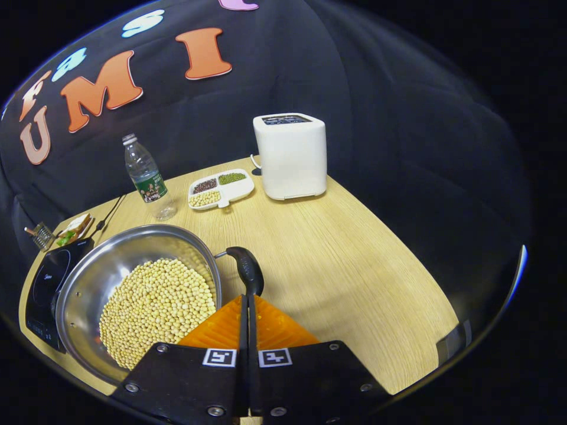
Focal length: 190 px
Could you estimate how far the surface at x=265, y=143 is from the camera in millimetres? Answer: Somewhere near 292mm.
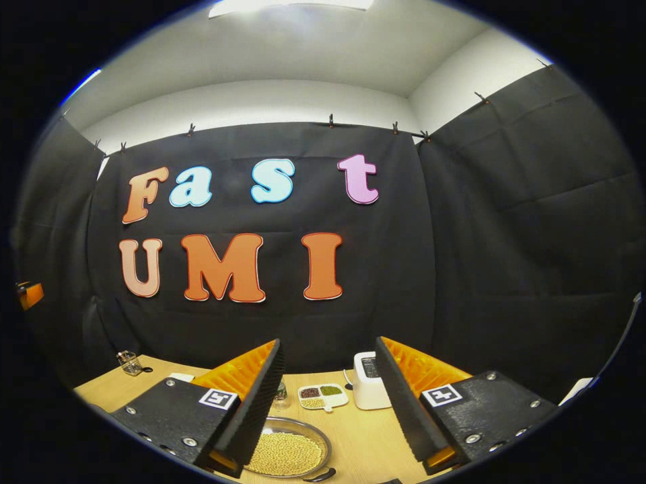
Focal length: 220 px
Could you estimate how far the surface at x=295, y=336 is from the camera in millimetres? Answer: Somewhere near 814mm.
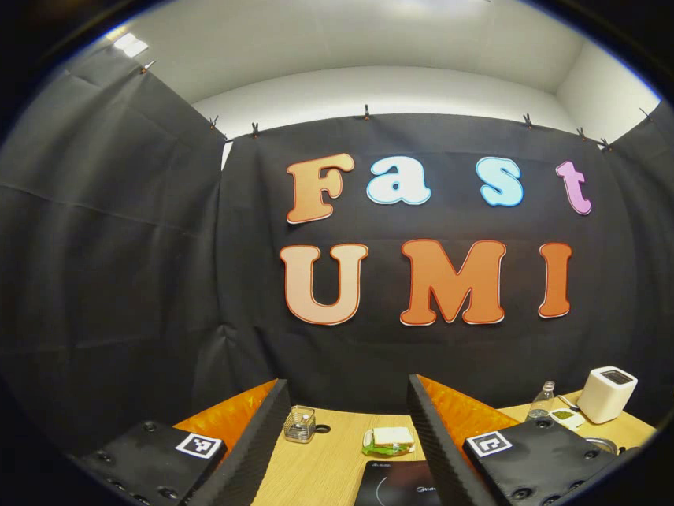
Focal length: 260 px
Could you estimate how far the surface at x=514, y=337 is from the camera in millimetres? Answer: Somewhere near 645mm.
